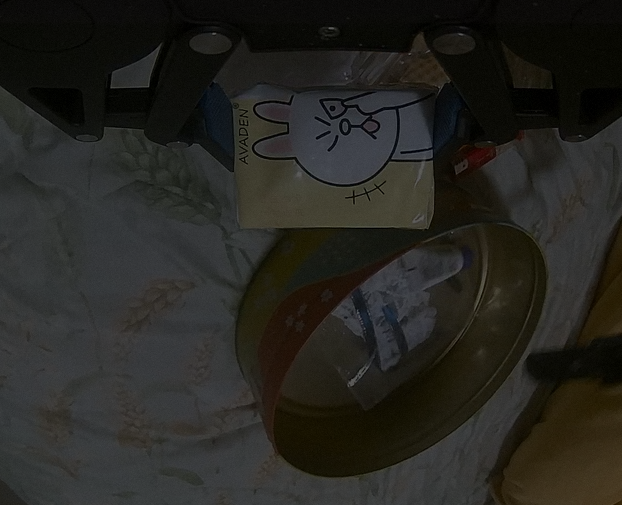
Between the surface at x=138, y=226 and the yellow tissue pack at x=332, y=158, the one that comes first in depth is the yellow tissue pack at x=332, y=158.
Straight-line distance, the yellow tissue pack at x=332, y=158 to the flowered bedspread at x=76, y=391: 10 inches.
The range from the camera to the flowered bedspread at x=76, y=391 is 9 inches.
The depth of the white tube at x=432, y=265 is 11 inches.
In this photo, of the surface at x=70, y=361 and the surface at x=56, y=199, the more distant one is the surface at x=70, y=361.
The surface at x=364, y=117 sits 4 inches from the camera.
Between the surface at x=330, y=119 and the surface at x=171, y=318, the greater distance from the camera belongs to the surface at x=171, y=318.
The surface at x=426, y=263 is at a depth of 11 inches.
